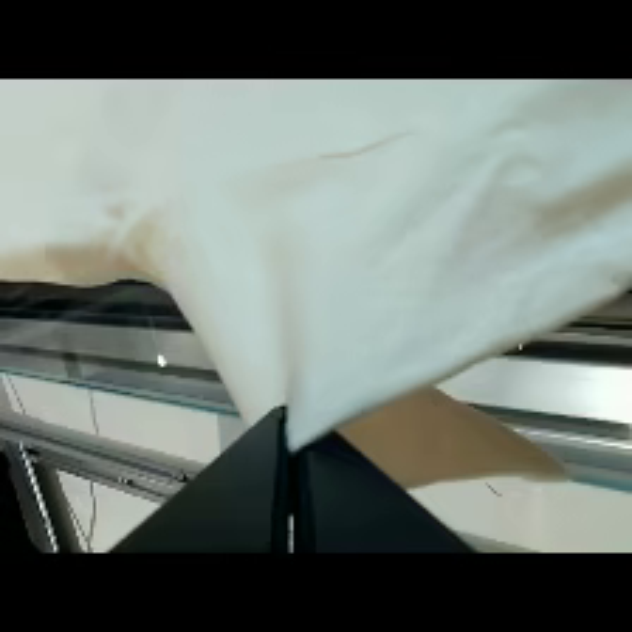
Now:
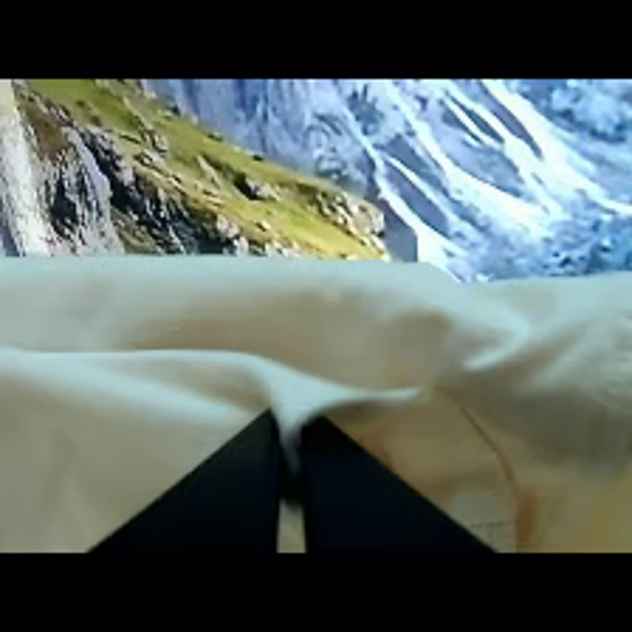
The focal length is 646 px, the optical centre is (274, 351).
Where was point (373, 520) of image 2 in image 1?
on the gripper
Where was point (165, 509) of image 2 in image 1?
on the gripper
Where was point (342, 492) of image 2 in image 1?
on the gripper
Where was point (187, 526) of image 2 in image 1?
on the gripper
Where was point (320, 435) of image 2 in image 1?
on the gripper
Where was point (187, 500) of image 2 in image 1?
on the gripper
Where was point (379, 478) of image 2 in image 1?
on the gripper
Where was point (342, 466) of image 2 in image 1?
on the gripper
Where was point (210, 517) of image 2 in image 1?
on the gripper
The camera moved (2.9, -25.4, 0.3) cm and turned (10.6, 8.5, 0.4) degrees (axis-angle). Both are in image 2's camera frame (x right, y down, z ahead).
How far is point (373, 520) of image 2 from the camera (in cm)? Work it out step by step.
In image 1: it moves with the camera, so can't triangulate
Estimated depth ≈ 10.6 cm
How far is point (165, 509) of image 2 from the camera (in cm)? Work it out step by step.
In image 1: it moves with the camera, so can't triangulate
Estimated depth ≈ 10.8 cm
